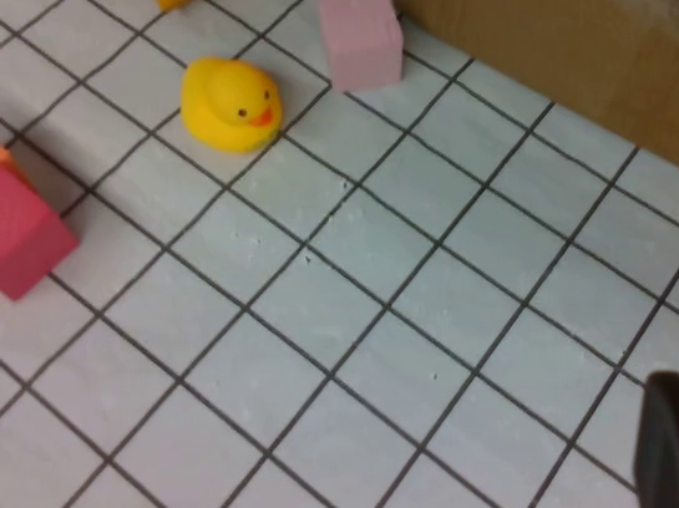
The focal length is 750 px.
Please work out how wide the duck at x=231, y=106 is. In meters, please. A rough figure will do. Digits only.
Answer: 0.05
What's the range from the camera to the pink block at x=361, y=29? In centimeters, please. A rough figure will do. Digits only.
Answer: 36
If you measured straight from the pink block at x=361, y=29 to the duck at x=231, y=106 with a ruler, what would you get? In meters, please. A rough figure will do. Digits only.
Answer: 0.07
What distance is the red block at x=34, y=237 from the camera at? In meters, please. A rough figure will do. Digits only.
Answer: 0.31
